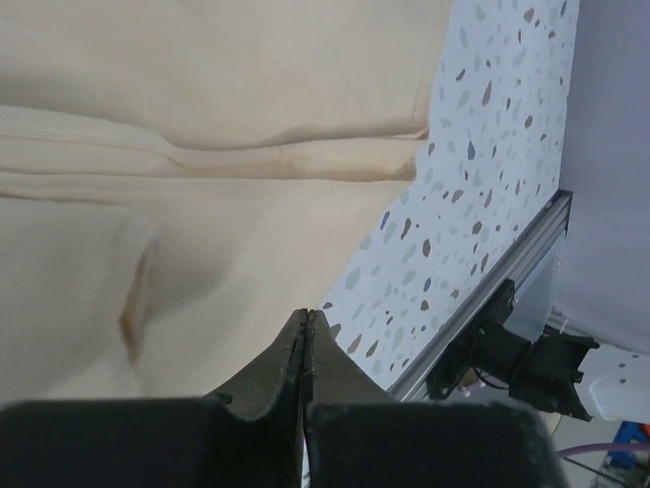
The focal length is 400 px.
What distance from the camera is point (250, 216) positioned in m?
0.229

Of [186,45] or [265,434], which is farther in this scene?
[186,45]

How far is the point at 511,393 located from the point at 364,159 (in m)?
0.372

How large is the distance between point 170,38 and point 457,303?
1.353 feet

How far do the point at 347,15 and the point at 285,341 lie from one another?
0.204 metres

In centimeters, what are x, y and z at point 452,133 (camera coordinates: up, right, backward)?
(10.1, 10.7, -35.0)

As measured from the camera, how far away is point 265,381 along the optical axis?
81mm

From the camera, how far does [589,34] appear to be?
46.8cm

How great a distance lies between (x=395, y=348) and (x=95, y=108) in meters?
0.336

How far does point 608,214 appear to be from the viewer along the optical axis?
598mm

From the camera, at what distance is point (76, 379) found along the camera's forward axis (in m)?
0.190

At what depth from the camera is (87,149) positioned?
0.162 m

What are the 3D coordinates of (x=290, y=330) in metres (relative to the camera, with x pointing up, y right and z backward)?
(-0.024, -0.012, -0.116)

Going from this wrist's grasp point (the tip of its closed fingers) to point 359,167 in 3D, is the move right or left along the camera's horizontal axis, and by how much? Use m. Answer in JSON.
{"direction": "right", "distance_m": 0.027}

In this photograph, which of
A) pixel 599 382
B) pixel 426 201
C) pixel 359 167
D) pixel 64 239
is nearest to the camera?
pixel 64 239

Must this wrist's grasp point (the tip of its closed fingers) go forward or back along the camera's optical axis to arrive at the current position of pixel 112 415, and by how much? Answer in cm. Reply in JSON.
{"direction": "back", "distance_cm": 11.6}

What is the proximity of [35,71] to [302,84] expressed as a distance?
0.412ft

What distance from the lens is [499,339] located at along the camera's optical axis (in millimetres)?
503

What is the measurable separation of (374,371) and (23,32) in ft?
1.165

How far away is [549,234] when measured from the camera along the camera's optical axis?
625 mm

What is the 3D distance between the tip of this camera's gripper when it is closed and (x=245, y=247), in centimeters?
9.9

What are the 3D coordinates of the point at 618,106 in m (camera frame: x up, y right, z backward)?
(0.179, 0.364, -0.497)

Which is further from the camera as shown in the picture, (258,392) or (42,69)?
(42,69)

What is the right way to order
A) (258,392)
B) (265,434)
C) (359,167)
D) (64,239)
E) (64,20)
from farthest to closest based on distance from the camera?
(359,167) → (64,239) → (64,20) → (258,392) → (265,434)

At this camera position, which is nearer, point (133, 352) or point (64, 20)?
point (64, 20)

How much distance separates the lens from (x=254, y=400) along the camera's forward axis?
0.070 m

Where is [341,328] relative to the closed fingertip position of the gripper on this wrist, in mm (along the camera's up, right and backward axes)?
(-43, 17, -182)
